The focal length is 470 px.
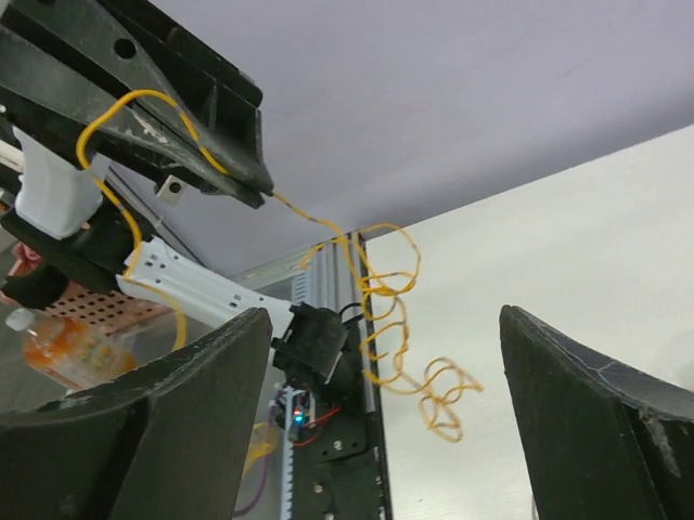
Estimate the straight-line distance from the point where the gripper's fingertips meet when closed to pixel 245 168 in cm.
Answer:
7.8

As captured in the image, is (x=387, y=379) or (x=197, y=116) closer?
(x=197, y=116)

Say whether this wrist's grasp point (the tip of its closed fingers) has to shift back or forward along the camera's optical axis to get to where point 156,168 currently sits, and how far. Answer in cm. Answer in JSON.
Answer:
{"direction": "forward", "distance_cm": 9.1}

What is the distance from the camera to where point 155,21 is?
0.725 feet

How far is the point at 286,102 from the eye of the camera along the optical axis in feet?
2.29

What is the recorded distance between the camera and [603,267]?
588 mm

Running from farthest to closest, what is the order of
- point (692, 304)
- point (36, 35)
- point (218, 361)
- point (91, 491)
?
point (692, 304), point (36, 35), point (218, 361), point (91, 491)

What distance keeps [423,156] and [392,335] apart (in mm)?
300

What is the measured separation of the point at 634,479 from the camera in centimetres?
6.5

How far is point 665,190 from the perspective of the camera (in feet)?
2.05

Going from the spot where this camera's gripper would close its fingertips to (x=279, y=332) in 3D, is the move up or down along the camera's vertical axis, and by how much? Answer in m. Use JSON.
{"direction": "down", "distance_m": 0.064}

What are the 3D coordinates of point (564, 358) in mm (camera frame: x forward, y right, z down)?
(94, 46, 21)

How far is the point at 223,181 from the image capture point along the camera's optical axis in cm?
18.3

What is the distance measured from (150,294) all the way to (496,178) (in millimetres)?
569

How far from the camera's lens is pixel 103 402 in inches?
3.06

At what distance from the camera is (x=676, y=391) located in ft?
0.25

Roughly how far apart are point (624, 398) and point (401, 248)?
27.86 inches

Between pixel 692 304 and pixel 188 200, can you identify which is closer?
pixel 692 304

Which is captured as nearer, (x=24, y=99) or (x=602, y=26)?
(x=24, y=99)

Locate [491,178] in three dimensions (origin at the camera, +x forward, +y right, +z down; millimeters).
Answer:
(794, 252, -142)

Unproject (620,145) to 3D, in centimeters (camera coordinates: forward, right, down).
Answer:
(75.6, 46.6, -19.5)

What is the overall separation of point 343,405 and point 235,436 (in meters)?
0.51

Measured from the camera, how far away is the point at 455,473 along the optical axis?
50.1 cm

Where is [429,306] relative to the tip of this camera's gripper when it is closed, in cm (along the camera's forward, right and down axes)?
(52.4, 11.0, 5.0)

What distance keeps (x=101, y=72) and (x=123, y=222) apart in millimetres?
382

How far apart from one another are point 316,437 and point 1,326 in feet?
10.12

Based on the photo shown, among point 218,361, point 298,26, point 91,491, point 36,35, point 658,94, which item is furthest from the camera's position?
point 658,94
